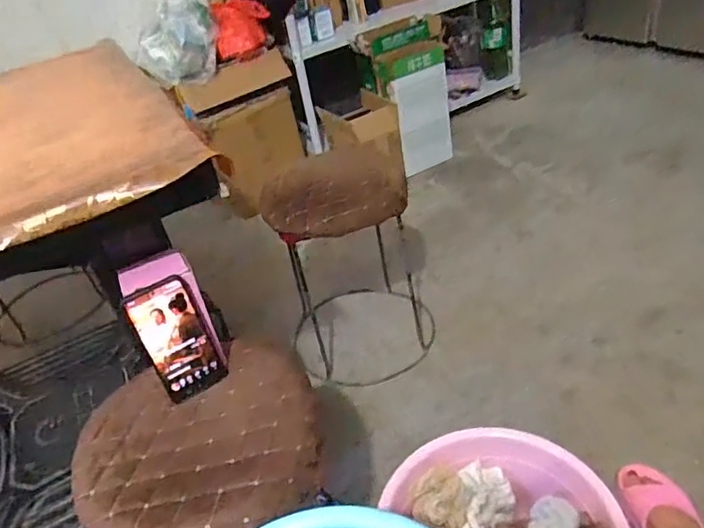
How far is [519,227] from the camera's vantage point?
175.8cm

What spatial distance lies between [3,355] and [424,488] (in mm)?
1382

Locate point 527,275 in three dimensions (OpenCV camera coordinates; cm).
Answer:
(49.6, 3.1, 157.6)

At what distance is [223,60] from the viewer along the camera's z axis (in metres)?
1.796

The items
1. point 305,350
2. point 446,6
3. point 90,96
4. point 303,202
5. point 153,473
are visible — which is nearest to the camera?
point 153,473

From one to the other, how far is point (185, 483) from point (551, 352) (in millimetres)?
1012

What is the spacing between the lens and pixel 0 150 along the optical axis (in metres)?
0.752

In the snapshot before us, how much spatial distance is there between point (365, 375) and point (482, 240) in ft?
2.128

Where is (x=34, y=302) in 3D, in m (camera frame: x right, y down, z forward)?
(-0.952, 0.116, 1.669)

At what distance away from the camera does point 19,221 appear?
22.57 inches

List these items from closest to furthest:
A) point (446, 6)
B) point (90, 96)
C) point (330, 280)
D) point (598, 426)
1. point (90, 96)
2. point (598, 426)
3. point (330, 280)
4. point (446, 6)

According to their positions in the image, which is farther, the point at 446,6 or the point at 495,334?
the point at 446,6

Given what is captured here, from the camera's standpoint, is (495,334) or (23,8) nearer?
(495,334)

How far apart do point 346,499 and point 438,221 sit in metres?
0.982

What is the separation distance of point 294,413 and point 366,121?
1512 millimetres

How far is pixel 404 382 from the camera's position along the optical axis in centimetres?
129.8

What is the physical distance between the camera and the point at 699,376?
1.315 m

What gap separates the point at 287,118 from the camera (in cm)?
200.1

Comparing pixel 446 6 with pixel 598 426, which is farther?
pixel 446 6

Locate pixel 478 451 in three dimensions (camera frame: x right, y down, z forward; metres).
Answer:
(0.217, 0.320, 0.950)

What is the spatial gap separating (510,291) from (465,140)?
978 millimetres

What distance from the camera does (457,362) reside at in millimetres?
1354

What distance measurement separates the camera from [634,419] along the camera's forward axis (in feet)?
4.053
